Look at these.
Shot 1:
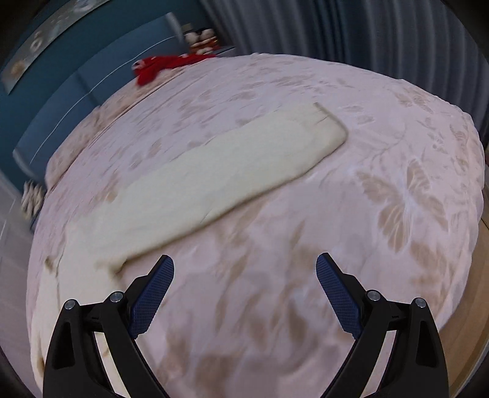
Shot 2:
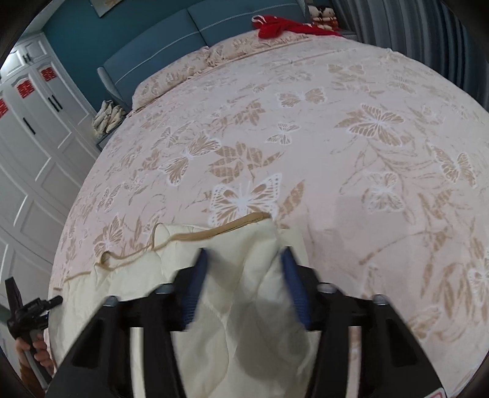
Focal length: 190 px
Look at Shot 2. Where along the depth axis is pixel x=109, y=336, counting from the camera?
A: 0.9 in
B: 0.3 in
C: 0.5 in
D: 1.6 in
D: 1.6 in
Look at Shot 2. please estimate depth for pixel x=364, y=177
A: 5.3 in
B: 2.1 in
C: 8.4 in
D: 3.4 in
C: 8.4 in
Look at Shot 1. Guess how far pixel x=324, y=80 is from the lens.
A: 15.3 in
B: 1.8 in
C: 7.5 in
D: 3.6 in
A: 15.3 in
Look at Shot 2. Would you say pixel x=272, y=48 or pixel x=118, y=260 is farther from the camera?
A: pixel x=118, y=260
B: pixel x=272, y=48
B: pixel x=272, y=48
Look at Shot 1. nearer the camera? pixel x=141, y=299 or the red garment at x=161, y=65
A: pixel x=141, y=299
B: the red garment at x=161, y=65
A: pixel x=141, y=299
